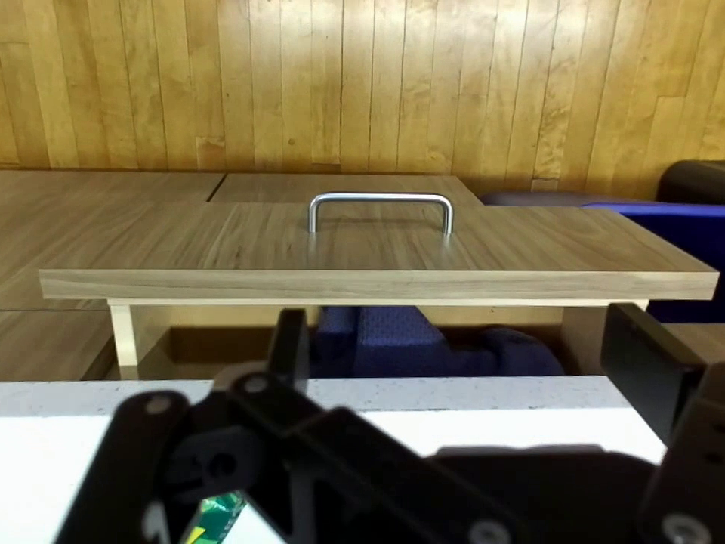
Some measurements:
proximity winner the wooden drawer at (x=377, y=285) vs the spot at (x=161, y=449) ... spot at (x=161, y=449)
farthest of the spot at (x=414, y=171) and the spot at (x=722, y=332) ... spot at (x=414, y=171)
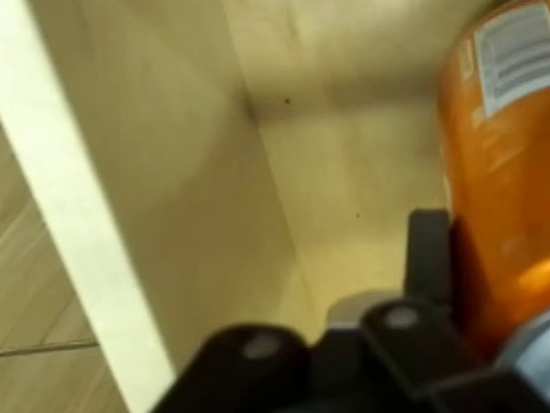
proximity winner the spot at (x=476, y=325) vs the spot at (x=107, y=240) ... spot at (x=476, y=325)
farthest of the spot at (x=38, y=310) and the spot at (x=322, y=349) ... spot at (x=38, y=310)
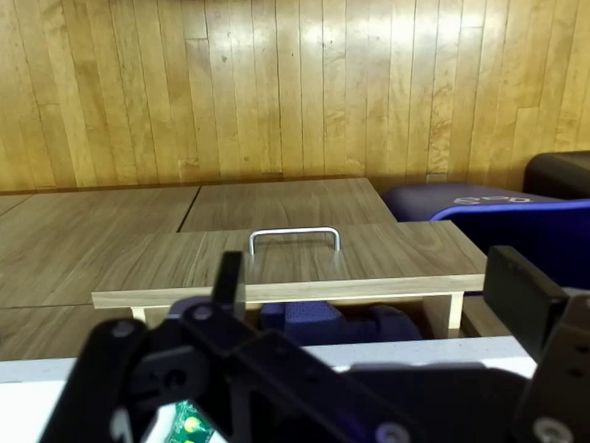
proximity winner the spot at (x=434, y=63) vs the wooden drawer at (x=375, y=255) ... wooden drawer at (x=375, y=255)
farthest of the spot at (x=314, y=246) and the spot at (x=178, y=145) ... spot at (x=178, y=145)
